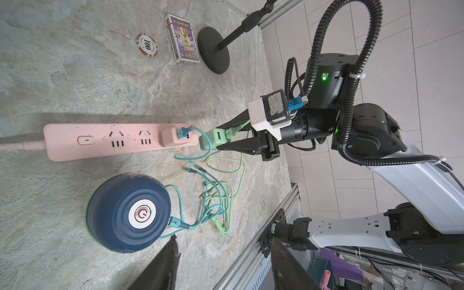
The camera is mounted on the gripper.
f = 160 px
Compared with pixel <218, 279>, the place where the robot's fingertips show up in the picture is higher.
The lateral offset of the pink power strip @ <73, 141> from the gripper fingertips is 19.4 centimetres to the left.
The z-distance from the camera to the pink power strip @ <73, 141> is 20.7 centimetres.
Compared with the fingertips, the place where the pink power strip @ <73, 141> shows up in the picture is higher.
